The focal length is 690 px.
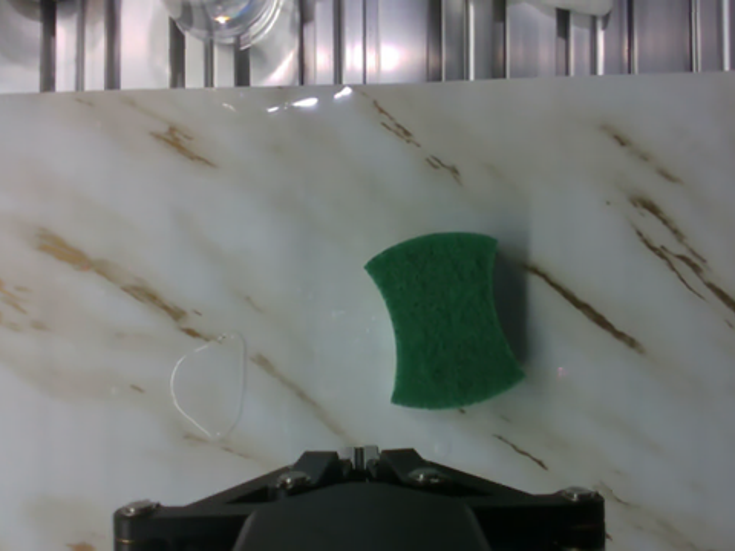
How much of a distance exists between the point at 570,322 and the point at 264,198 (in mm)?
203

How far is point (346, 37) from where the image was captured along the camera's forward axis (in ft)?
1.413

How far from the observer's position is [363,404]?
0.424m

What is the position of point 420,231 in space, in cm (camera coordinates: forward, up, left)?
(42.6, 2.7, -3.3)

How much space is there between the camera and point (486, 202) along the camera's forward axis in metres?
0.426

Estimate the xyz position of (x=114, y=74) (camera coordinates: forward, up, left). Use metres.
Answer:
(0.429, 0.124, 0.157)

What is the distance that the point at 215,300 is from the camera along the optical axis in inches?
16.74

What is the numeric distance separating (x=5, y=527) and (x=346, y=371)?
227mm

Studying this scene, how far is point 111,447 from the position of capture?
0.424m

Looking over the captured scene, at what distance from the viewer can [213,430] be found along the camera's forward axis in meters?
0.424

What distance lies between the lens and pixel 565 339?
0.425 metres

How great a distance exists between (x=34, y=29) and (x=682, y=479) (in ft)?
1.587

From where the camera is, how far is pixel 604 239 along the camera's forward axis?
1.396ft

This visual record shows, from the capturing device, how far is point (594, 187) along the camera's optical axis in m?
0.426

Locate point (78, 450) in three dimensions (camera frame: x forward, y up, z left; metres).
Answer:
(0.424, -0.106, 0.175)

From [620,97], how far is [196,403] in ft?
1.055

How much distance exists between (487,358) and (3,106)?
0.330 meters

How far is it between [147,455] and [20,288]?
12.8 cm
